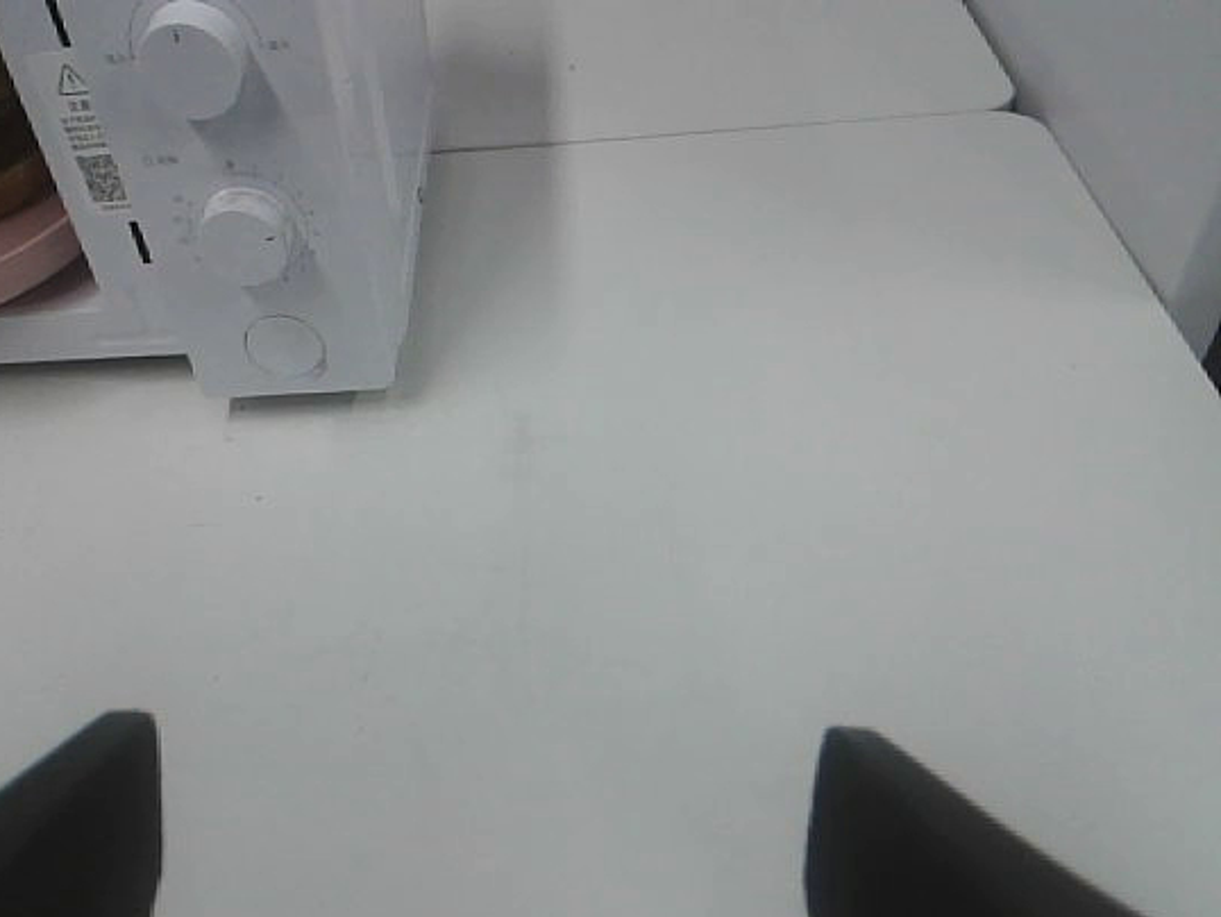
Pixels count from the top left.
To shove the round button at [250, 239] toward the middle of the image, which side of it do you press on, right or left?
left
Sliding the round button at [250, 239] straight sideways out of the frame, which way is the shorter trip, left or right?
left
